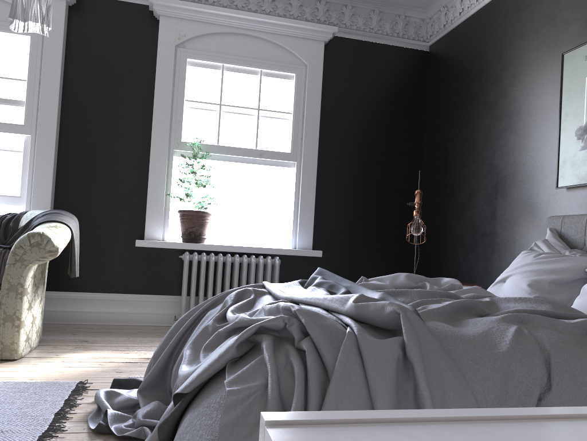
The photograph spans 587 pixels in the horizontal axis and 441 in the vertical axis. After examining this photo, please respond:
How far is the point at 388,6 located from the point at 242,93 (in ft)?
6.90

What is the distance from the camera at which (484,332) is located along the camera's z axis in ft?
6.50

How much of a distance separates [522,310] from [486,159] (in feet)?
9.57

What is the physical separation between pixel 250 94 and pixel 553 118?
3095 millimetres

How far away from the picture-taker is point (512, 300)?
2.68 meters

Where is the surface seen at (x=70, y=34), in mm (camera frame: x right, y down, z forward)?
(-2343, -2064, 5346)

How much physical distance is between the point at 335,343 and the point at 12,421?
5.91ft

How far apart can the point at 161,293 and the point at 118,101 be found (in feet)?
6.90

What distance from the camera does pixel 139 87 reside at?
5.50 metres

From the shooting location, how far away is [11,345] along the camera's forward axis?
365 centimetres

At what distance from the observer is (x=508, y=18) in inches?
189

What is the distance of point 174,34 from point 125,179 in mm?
1638

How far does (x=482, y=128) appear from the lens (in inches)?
201

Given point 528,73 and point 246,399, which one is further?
point 528,73

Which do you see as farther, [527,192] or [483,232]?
[483,232]

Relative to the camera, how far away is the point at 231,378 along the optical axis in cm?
163

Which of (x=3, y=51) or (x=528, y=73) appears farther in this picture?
(x=3, y=51)

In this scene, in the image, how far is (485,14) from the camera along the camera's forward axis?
518 centimetres

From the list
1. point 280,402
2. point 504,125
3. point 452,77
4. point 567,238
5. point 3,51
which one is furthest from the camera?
point 452,77

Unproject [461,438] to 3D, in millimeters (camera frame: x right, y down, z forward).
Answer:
(59, 73, 180)

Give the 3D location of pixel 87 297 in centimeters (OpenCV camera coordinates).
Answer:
(-216, 70, 533)

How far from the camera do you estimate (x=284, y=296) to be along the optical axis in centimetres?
241

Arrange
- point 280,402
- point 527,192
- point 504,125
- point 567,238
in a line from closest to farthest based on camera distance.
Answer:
point 280,402 → point 567,238 → point 527,192 → point 504,125
